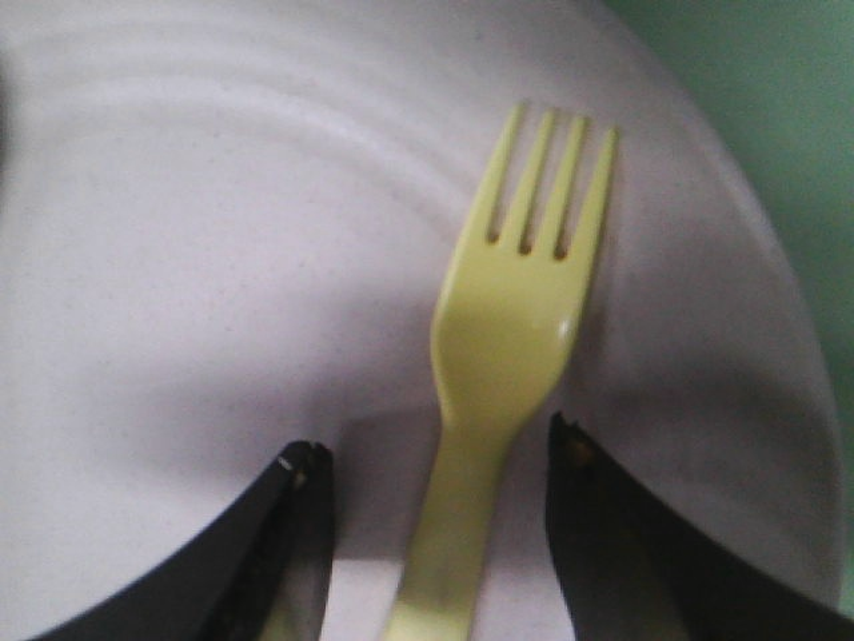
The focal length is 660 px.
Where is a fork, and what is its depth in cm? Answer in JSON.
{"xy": [514, 290], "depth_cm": 11.5}
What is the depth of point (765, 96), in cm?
11.7
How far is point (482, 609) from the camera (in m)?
0.135
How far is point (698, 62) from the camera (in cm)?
11.6
